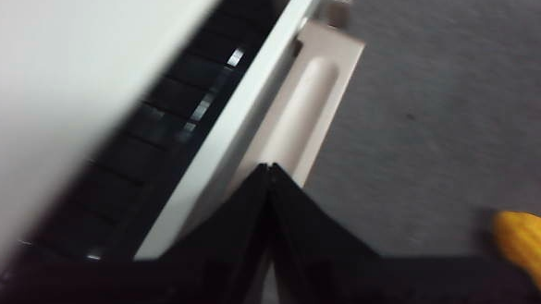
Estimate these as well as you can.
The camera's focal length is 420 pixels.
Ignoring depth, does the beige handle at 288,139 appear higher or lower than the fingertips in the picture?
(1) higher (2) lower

(1) higher

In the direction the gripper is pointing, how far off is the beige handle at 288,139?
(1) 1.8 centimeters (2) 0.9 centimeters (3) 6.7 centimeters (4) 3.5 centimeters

(4) 3.5 centimeters

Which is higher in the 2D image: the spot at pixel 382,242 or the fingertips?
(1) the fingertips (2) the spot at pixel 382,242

(1) the fingertips

